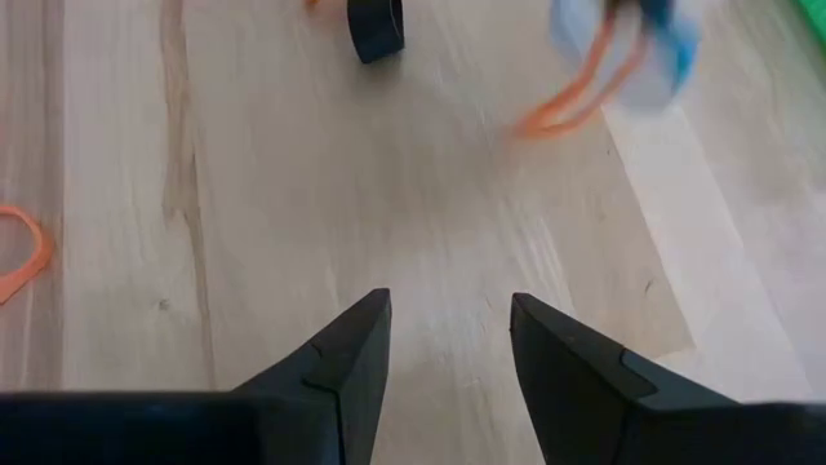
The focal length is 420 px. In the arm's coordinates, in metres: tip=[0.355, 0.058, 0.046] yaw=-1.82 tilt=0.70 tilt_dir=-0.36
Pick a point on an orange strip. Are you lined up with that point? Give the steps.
Orange strip: pixel (13, 282)
Spot straight below the gripper: (431, 329)
Offset right in the image ≈ -0.147 m
Offset up in the image ≈ 0.013 m
Image right, in the arm's axes = (cos(yaw), sin(yaw)) = (cos(-1.82), sin(-1.82)) = (-0.247, -0.969)
Image up, in the arm's axes = (-sin(yaw), cos(yaw)) = (0.969, -0.247)
Move = offset right * image right + offset up * image up = -0.147 * (-0.247, -0.969) + 0.013 * (0.969, -0.247) = (0.049, 0.139) m
New position = tip + move = (0.355, 0.058) + (0.049, 0.139) = (0.404, 0.197) m
Length of the move = sqrt(0.049^2 + 0.139^2) = 0.147 m
Lined up (within 0.02 m)? 0.147 >= 0.02, so no
